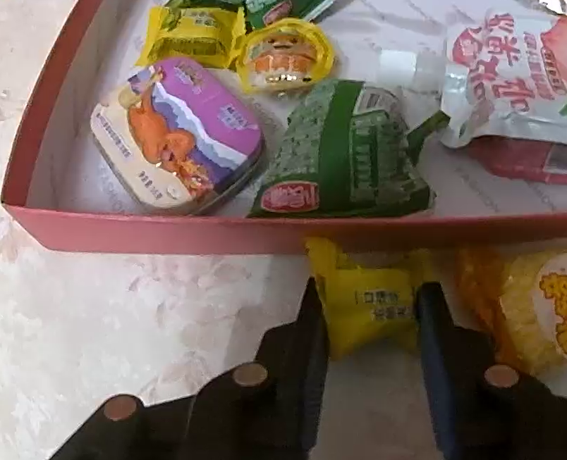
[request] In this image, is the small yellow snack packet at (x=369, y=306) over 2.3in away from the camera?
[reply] Yes
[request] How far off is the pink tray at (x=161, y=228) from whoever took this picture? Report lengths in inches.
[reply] 4.6in
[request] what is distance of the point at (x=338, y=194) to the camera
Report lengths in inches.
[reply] 4.6in
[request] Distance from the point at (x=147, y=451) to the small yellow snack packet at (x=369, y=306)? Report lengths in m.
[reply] 0.065m
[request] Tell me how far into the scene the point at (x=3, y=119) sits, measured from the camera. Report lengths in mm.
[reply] 163mm
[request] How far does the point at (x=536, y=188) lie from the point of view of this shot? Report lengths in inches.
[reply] 5.9in
